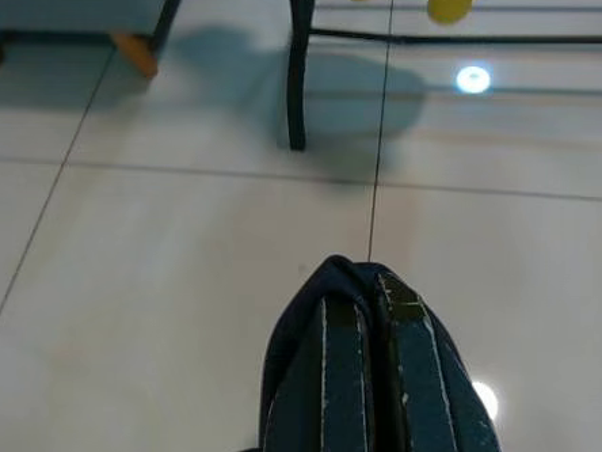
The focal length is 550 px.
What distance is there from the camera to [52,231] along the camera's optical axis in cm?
88.5

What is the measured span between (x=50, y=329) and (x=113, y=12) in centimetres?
49.0

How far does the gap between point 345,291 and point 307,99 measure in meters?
0.91

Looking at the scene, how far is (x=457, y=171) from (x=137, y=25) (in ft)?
1.84

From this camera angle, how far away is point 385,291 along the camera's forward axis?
85 millimetres

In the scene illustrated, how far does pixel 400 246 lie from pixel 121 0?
22.22 inches

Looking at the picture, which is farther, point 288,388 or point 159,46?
point 159,46

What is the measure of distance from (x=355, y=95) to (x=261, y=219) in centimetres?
28.9

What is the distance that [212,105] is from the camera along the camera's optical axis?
982 mm

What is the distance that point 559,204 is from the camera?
81.2 cm

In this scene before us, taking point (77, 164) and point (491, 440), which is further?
point (77, 164)

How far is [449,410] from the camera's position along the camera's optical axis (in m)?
0.07

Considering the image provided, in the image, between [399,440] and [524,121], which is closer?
[399,440]

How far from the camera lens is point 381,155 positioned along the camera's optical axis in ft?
2.92

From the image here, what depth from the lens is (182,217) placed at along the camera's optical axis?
2.854 feet

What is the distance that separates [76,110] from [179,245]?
0.36 metres

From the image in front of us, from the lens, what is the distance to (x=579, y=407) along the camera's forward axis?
668 mm

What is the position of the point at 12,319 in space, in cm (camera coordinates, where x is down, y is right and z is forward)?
(13.8, -42.3, 82.2)

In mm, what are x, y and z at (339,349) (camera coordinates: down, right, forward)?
(17, 5, 76)

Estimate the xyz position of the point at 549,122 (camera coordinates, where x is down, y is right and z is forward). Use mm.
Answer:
(-170, 409, 884)

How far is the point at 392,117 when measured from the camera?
3.039 feet
